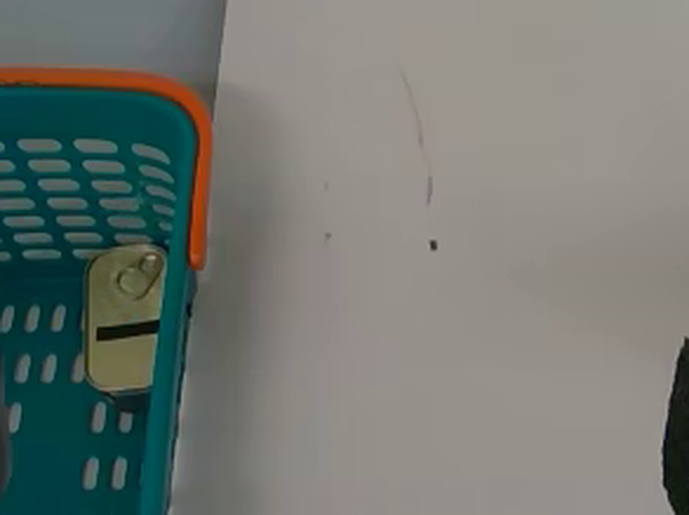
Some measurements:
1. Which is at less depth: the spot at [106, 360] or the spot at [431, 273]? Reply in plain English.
The spot at [431, 273] is nearer.
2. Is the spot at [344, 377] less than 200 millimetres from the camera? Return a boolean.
false
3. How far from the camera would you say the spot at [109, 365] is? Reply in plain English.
The depth is 573 millimetres.
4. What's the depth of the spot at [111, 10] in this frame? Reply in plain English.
665 millimetres from the camera.
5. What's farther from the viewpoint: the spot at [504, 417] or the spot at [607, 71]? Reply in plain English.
the spot at [607, 71]
